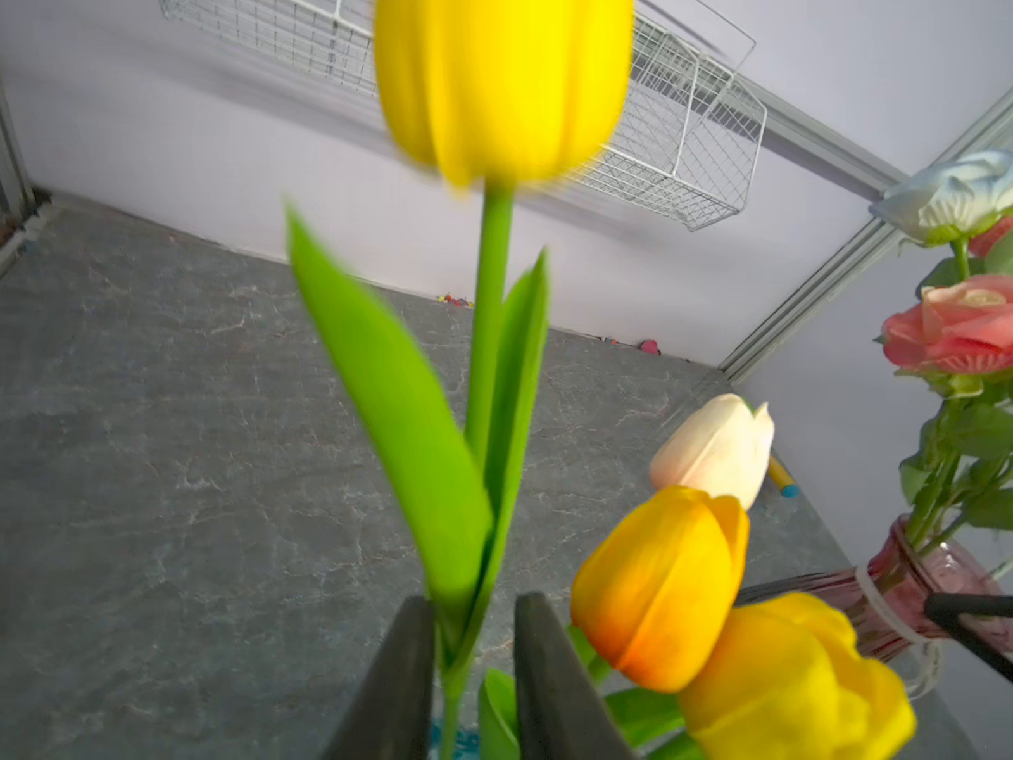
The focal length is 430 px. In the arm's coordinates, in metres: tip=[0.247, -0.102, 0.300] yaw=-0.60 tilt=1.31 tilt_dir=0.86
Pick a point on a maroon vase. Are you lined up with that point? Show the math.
Maroon vase: pixel (932, 577)
Spot straight below the gripper: (468, 616)
Gap right in the image ≈ 0.403 m
Gap up in the image ≈ 0.099 m
Image right, in the arm's axes = (cos(yaw), sin(yaw)) = (cos(-0.60), sin(-0.60)) = (0.825, -0.565)
Image up, in the arm's axes = (-sin(yaw), cos(yaw)) = (0.565, 0.825)
Move = gap right × image right + gap up × image up = 0.403 × (0.825, -0.565) + 0.099 × (0.565, 0.825) = (0.388, -0.146) m
New position = tip + move = (0.247, -0.102) + (0.388, -0.146) = (0.635, -0.248) m
Distance to move = √(0.388² + (-0.146)²) = 0.415 m
Lined up (within 0.02 m)? 0.415 ≥ 0.02, so no
